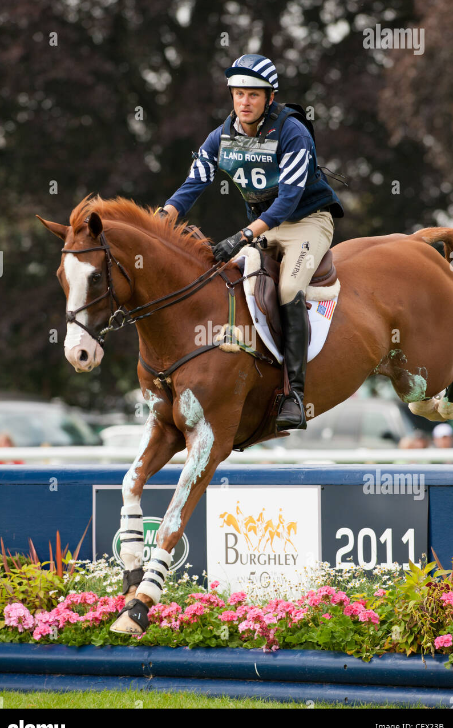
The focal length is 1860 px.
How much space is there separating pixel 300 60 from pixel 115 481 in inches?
976

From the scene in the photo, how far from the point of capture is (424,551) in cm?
1194

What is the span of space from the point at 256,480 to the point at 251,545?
43 cm

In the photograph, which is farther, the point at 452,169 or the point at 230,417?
the point at 452,169

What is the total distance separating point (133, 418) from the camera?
40.7 meters

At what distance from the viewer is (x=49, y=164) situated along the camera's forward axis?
120 ft

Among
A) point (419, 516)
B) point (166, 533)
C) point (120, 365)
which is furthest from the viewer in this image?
point (120, 365)

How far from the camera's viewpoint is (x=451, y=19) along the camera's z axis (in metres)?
30.5

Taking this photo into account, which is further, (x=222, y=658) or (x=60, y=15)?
(x=60, y=15)

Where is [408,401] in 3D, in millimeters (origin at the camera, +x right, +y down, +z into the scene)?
(1232, 251, 12548)

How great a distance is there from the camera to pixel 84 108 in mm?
35996

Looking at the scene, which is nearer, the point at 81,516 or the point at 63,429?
the point at 81,516

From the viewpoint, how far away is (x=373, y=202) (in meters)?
37.5

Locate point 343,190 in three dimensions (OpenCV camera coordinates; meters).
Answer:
(2.26, -3.36, 36.00)

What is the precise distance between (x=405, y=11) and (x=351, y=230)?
178 inches

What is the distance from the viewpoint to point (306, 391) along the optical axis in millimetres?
10977

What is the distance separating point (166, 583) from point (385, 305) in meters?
2.32

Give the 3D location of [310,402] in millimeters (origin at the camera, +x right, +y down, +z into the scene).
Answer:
(502, 231, 11063)

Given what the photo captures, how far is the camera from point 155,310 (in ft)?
33.7

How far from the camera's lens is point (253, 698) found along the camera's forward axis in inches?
417

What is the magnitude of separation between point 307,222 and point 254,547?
7.50 feet

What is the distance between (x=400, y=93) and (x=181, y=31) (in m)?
5.58

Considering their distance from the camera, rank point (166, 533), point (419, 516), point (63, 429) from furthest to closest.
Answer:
point (63, 429), point (419, 516), point (166, 533)
